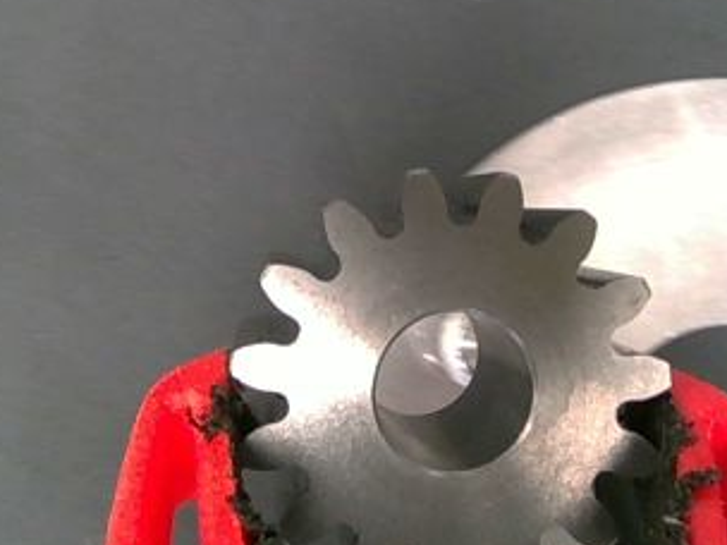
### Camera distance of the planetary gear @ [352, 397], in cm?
about 8.7 centimetres

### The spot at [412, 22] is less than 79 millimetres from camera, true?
no

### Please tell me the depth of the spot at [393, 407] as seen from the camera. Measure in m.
about 0.096 metres

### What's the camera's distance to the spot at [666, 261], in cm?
about 15.8 centimetres

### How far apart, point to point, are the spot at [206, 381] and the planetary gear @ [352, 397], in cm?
about 1.4 centimetres

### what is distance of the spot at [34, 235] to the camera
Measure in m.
about 0.159 metres

